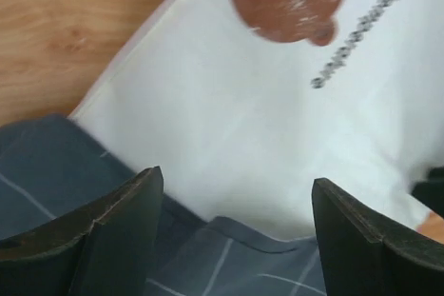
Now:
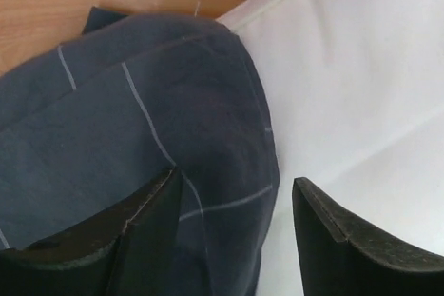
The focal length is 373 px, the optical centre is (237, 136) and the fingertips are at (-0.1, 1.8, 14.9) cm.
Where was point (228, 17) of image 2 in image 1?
[73, 112]
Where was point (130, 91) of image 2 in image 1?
[2, 182]
